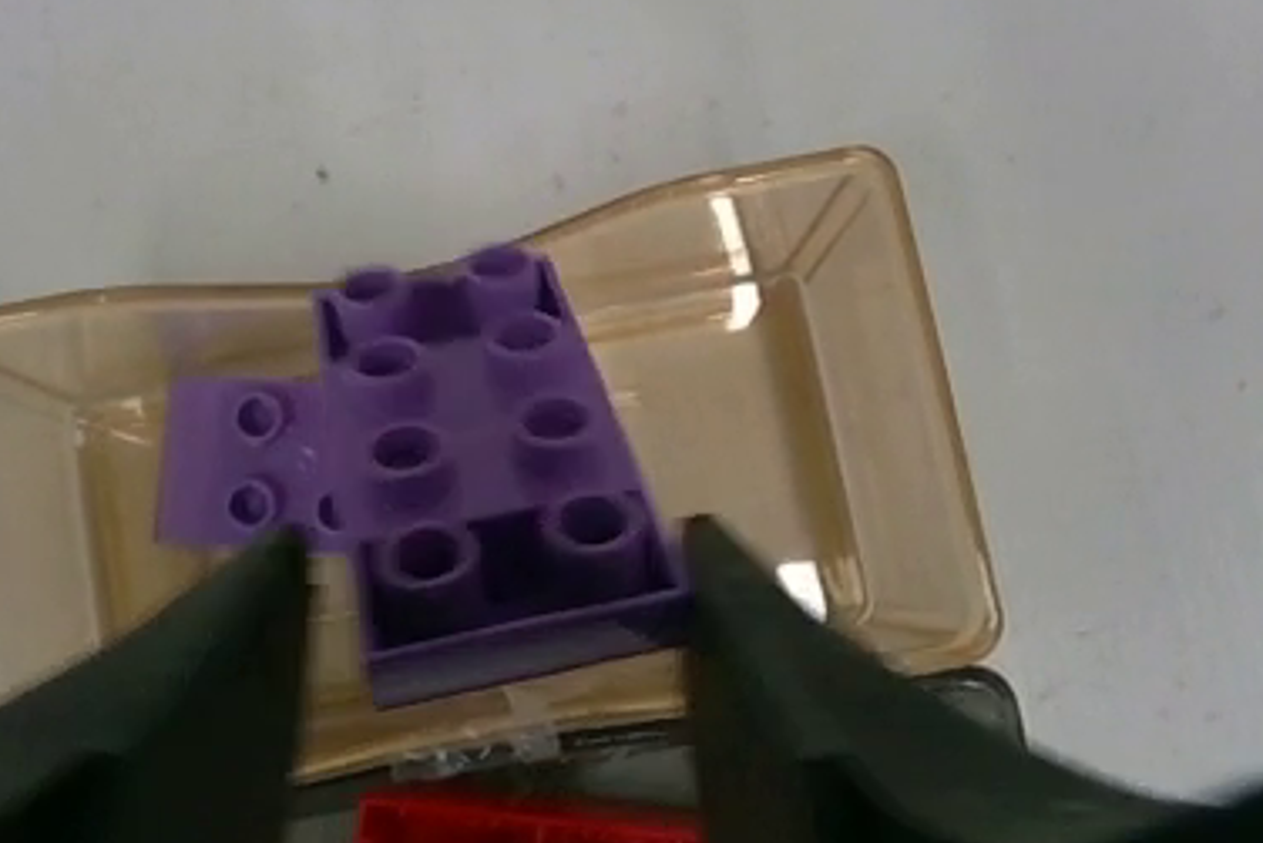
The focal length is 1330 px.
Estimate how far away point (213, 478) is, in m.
0.25
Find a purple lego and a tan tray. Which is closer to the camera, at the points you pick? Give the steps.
Purple lego: pixel (508, 545), depth ≈ 13.3 cm
Tan tray: pixel (754, 303), depth ≈ 26.6 cm
Depths: 13.3 < 26.6
Closer: purple lego
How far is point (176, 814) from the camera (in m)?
0.09
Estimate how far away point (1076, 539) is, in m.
0.26
